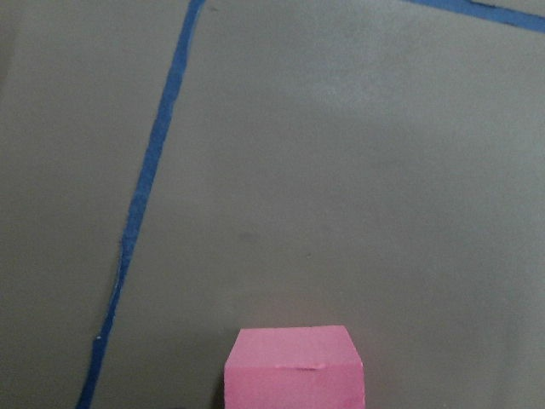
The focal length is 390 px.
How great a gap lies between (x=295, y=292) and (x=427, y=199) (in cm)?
9.8

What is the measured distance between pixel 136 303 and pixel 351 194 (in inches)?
5.79

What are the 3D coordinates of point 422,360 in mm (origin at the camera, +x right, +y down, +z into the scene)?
(89, 93, 234)

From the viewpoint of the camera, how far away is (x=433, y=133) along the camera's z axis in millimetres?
240

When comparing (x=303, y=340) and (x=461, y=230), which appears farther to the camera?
(x=461, y=230)

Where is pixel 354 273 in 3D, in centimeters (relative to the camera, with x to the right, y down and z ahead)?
(4.9, 4.2, 23.8)

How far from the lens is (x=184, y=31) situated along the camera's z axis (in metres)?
0.249

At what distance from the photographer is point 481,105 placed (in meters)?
0.240

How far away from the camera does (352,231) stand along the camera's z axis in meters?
0.239

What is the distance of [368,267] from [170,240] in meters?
0.121

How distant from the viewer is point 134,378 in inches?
9.40

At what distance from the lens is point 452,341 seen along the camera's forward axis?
234 mm

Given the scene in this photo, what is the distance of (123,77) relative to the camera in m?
0.249

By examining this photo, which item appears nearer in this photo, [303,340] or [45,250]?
[303,340]

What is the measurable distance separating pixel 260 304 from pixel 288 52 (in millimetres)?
157

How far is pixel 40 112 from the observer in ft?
0.819

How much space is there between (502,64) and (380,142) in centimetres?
8.9

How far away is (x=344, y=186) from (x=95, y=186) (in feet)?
0.507

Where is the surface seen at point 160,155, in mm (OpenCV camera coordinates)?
(-70, -30, 245)

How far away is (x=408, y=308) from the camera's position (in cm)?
23.5
